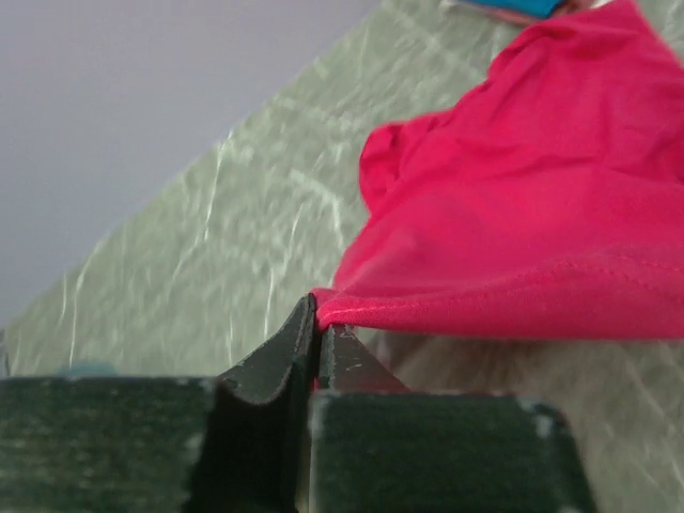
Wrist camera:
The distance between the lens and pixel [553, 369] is 33.1 centimetres.
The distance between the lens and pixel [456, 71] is 53.8 centimetres.
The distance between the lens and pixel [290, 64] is 65.6 centimetres.
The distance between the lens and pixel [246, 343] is 44.7 centimetres.
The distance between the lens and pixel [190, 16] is 54.1 centimetres.
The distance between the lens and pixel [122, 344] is 51.1 centimetres.
